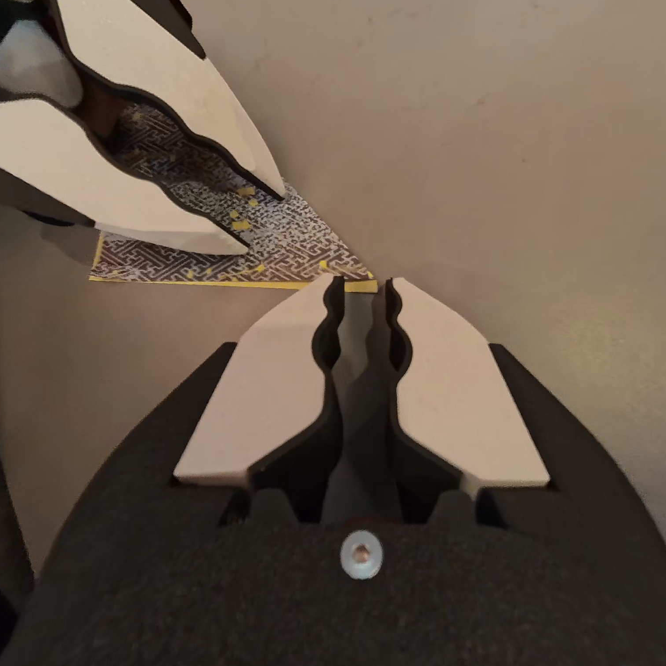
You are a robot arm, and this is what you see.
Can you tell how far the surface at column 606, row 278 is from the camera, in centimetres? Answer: ~12.0 cm
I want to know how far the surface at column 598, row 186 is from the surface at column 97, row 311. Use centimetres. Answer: ~23.7 cm
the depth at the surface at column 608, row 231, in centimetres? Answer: ~12.1 cm
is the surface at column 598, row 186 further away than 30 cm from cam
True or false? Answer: False
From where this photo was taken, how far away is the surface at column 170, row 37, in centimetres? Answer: ~12.2 cm
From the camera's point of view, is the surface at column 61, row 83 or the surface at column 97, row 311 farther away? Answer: The surface at column 97, row 311
